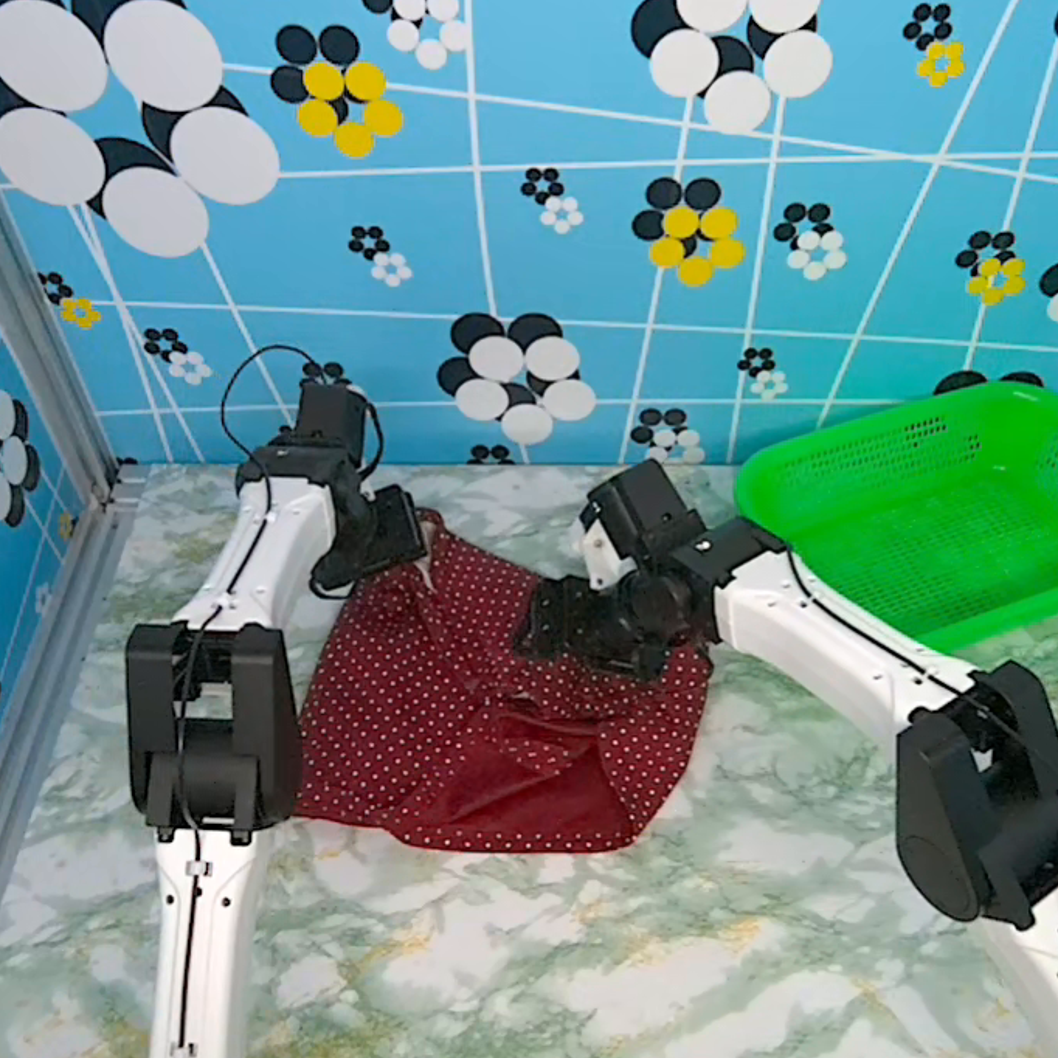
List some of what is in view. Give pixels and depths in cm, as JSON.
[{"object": "green plastic basket", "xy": [959, 514], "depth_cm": 118.6}]
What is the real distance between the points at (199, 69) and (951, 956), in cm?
93.3
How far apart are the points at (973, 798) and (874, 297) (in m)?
0.636
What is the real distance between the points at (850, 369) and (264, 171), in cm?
59.6
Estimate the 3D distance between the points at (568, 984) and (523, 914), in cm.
6.8
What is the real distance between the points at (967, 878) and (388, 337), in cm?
76.3
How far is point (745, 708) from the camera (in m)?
1.045
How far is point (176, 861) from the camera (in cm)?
68.6
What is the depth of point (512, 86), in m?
0.949
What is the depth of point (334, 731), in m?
1.004
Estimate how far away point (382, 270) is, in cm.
108.9
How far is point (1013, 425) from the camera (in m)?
1.169
